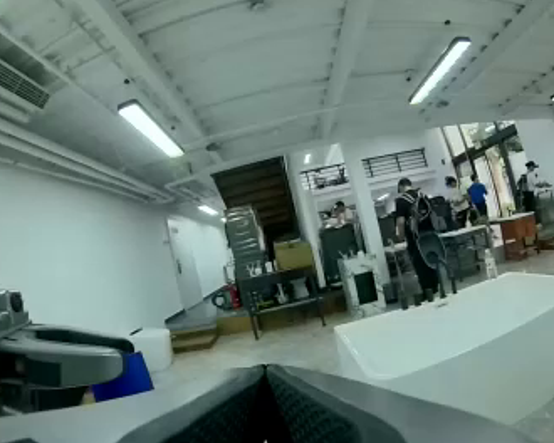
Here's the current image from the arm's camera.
<question>Give the depth of the bathtub at pixel [489, 333] relative to the camera. [m]</question>
<answer>0.90 m</answer>
